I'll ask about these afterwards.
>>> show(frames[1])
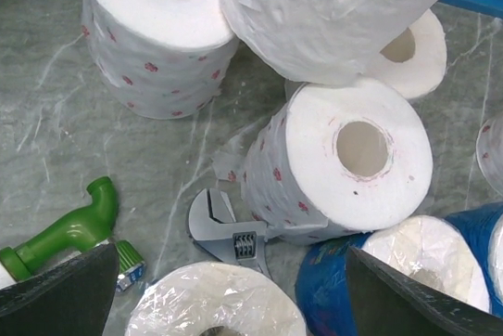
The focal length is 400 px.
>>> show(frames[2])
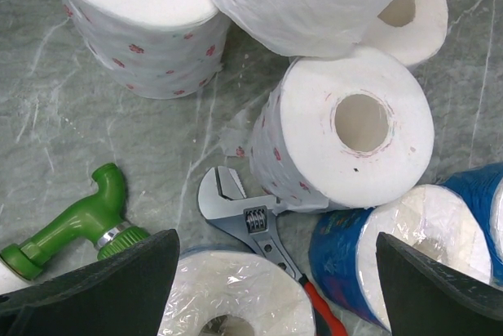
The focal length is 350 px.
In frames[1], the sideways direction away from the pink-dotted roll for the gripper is right.
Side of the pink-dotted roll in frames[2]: left.
